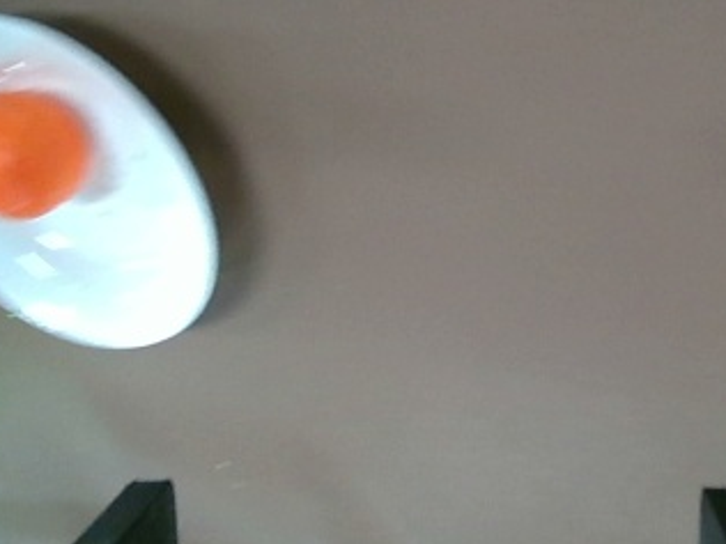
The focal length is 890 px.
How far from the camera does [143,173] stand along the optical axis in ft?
1.814

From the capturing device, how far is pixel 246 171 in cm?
52.9

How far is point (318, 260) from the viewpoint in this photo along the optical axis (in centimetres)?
54.4

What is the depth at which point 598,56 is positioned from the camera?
0.391 m

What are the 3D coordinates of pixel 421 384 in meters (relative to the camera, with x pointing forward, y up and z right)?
(0.563, -0.069, 0.038)

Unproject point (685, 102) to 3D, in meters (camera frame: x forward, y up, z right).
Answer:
(0.384, 0.077, 0.147)

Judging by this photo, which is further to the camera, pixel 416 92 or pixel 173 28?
pixel 173 28

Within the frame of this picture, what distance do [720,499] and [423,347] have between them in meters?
0.407

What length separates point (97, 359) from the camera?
699 millimetres

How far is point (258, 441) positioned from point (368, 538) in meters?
0.108

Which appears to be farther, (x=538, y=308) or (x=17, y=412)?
(x=17, y=412)

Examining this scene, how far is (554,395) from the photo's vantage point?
20.51 inches

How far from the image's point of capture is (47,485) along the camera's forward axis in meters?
0.837

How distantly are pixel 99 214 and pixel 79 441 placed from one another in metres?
0.256

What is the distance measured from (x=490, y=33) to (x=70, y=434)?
0.525 meters

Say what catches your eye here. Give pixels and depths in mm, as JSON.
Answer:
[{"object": "orange", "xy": [19, 150], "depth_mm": 519}, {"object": "white plate", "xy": [111, 262], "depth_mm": 611}]

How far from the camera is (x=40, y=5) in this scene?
529mm

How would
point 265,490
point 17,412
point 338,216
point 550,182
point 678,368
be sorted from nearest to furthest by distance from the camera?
point 550,182, point 678,368, point 338,216, point 265,490, point 17,412
